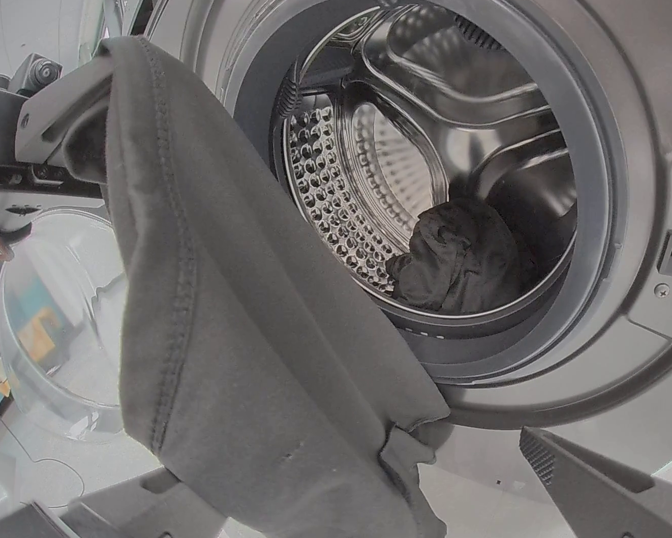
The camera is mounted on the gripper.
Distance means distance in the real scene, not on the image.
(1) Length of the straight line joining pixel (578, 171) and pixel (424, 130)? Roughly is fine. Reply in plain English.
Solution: It comes to 345 mm.
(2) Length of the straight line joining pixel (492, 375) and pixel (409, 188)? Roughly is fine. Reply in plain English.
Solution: It comes to 361 mm.
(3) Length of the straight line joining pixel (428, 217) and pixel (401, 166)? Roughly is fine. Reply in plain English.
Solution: It comes to 161 mm.
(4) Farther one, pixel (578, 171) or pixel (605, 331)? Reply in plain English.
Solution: Pixel (605, 331).
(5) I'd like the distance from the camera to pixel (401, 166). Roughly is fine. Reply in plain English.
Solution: Roughly 449 mm from the viewpoint.
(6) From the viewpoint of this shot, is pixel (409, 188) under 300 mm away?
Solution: no
